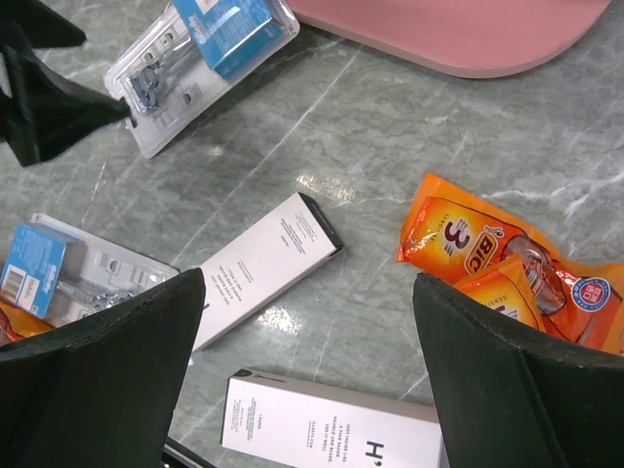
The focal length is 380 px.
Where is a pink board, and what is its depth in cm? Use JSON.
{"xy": [460, 38], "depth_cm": 28.9}
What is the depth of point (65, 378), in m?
0.07
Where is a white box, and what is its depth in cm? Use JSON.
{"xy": [293, 239], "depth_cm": 30.2}
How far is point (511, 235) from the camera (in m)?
0.28
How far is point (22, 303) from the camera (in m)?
0.38
